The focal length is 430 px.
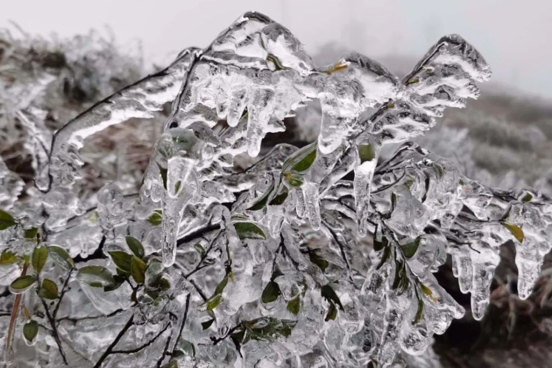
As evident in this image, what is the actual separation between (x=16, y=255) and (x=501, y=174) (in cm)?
138

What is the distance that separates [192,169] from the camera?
282 mm

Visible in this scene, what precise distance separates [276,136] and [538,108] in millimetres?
1362

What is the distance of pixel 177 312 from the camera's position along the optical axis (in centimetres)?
39

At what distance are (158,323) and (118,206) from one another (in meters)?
0.13

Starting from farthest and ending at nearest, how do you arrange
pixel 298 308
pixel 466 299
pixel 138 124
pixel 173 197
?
1. pixel 138 124
2. pixel 466 299
3. pixel 298 308
4. pixel 173 197

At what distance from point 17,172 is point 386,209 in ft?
3.02

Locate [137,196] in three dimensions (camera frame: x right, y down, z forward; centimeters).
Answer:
(-16, 1, 51)

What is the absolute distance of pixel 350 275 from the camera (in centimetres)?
42

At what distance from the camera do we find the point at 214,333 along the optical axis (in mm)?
413

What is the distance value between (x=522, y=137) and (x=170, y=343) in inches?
65.3

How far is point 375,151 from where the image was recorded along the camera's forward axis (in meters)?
0.32

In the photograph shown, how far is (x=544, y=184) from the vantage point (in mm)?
1265

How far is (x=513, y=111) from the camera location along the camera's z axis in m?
1.86

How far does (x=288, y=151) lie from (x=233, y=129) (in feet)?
0.28

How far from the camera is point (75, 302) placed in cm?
57

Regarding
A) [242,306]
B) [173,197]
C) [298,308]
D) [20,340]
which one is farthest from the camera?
[20,340]

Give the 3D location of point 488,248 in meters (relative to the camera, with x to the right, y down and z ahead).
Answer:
(0.21, 0.06, 0.42)

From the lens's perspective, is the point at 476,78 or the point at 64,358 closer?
the point at 476,78

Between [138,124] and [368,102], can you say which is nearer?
[368,102]

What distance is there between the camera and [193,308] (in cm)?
41

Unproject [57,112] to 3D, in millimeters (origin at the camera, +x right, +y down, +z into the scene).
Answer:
(-549, -179, 1087)

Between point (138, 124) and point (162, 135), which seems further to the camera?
point (138, 124)
